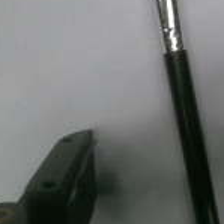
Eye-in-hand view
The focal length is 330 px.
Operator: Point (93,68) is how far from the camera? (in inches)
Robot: 4.2
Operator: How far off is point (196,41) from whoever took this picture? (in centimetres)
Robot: 10.2
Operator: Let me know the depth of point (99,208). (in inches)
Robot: 4.2
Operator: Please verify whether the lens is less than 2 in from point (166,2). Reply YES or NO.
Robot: NO
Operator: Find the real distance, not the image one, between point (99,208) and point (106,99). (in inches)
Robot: 1.4
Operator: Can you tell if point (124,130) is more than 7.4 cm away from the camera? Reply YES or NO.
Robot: YES
